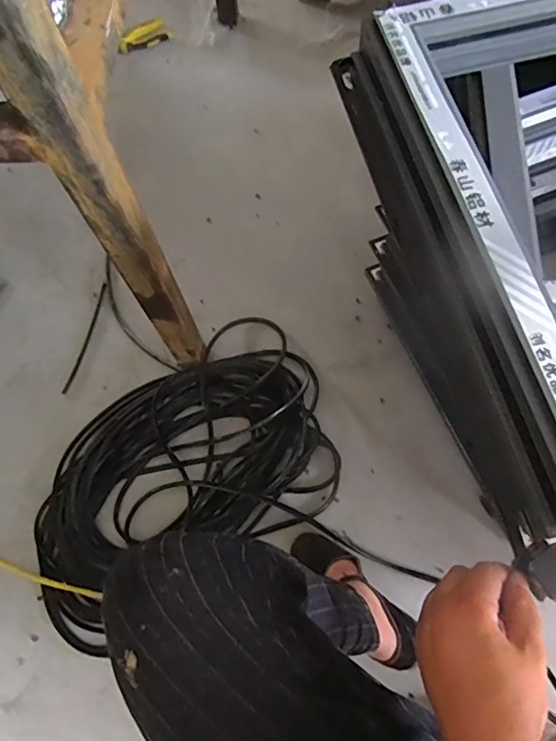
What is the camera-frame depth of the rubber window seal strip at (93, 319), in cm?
101.8
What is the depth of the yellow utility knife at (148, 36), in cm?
128.8
